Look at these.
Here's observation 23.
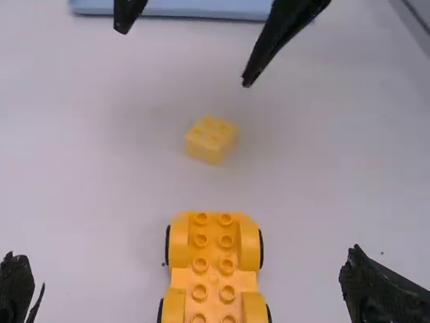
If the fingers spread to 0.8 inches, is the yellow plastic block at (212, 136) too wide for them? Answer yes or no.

Yes

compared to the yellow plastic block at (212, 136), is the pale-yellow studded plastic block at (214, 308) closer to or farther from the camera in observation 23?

Closer

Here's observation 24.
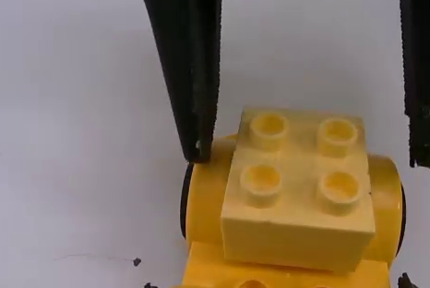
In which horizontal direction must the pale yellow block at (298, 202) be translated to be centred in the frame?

Left

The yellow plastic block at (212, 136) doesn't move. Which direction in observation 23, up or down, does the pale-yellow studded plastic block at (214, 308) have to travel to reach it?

Up

